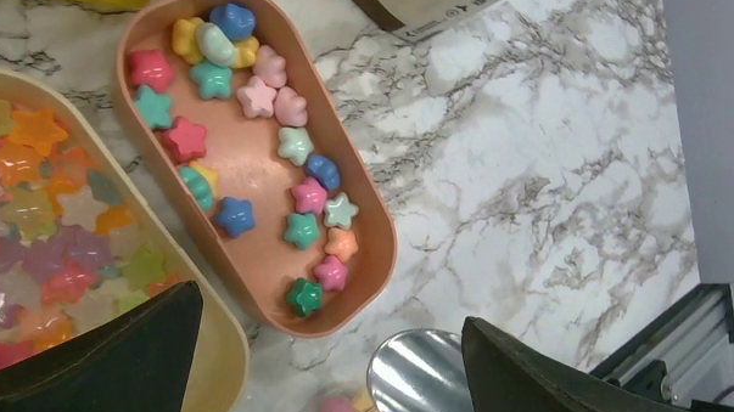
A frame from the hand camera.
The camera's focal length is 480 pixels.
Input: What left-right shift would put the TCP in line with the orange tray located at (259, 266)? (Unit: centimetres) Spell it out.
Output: Left five centimetres.
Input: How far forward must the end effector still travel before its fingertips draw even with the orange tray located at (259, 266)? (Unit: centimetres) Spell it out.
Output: Eleven centimetres.
